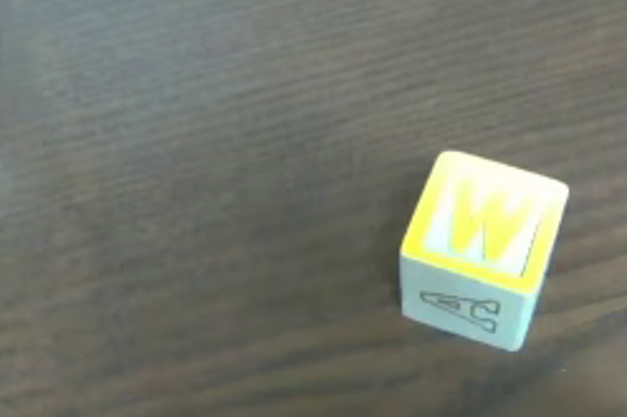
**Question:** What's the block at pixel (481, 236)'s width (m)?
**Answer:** around 0.029 metres

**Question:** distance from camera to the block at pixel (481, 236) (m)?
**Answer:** around 0.174 metres

